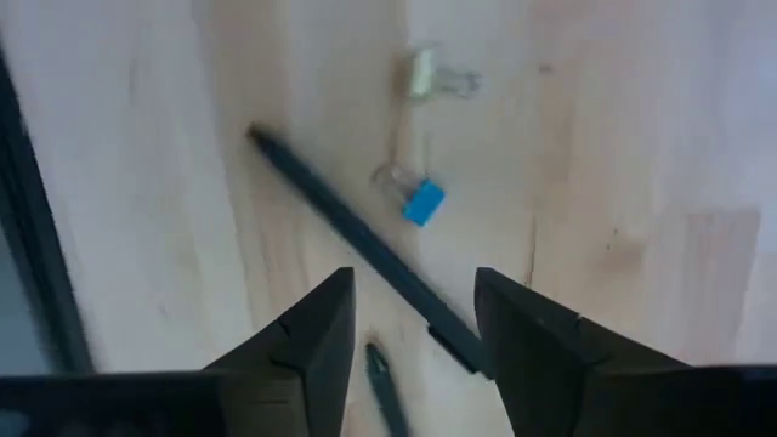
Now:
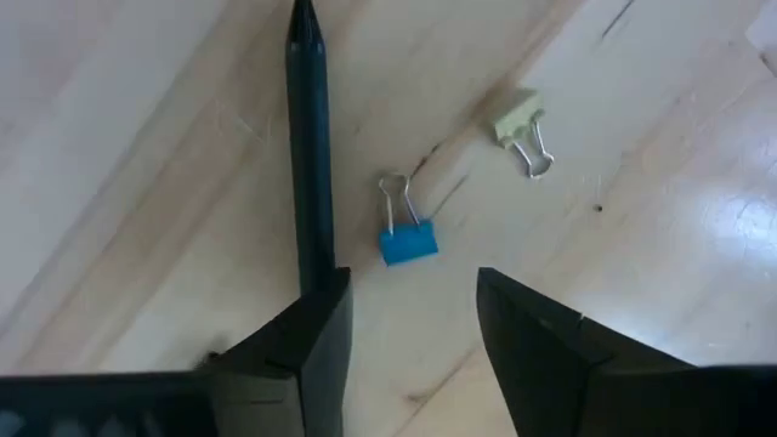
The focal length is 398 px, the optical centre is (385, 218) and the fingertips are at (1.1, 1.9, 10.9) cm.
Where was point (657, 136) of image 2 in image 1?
out of view
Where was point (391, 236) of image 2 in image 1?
[410, 208]
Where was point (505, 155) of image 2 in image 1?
[441, 98]
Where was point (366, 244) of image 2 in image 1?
[400, 221]
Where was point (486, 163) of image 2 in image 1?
[432, 112]
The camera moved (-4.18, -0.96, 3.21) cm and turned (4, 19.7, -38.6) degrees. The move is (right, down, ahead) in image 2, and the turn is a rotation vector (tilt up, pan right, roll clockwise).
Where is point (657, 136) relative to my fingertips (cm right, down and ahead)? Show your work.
Same point in image 1: out of view, so can't triangulate
Depth ~ 12.1 cm
Right of the camera = (x - centre x) * depth / focal length = (657 - 385) * 12.1 / 398 = 8.3 cm
Down from the camera = (y - centre y) * depth / focal length = (136 - 218) * 12.1 / 398 = -2.5 cm
From the fingertips = (right, down, depth) - fingertips = (8.3, -2.5, 12.1) - (1.1, 1.9, 10.9) = (7.2, -4.4, 1.2) cm
Would closing now pinch that exact spot? no
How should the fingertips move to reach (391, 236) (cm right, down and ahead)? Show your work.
Same point in image 1: (410, 208)
Lens distortion: small
Corrected for the turn = (410, 208) rotated by (-4, -19.7, 38.6) degrees = (272, 207)
Shift in x = 272 - 391 = -119 px
Pixels from centre = 272 - 385 = -113 px
Depth = (focal length * move right - pixels from centre * move ahead) / shift = (398 * (-4.18) - (-113) * 3.21) / (-119) = (-1663.64 - (-362.73)) / (-119) = -1300.91 / (-119) = 10.9 cm
Right of the camera = (x - centre x) * depth / focal length = (391 - 385) * 10.9 / 398 = 0.2 cm
Down from the camera = (y - centre y) * depth / focal length = (236 - 218) * 10.9 / 398 = 0.5 cm
From the fingertips = (right, down, depth) - fingertips = (0.2, 0.5, 10.9) - (1.1, 1.9, 10.9) = (-0.9, -1.4, 0.0) cm
Would closing now pinch that exact spot? maybe
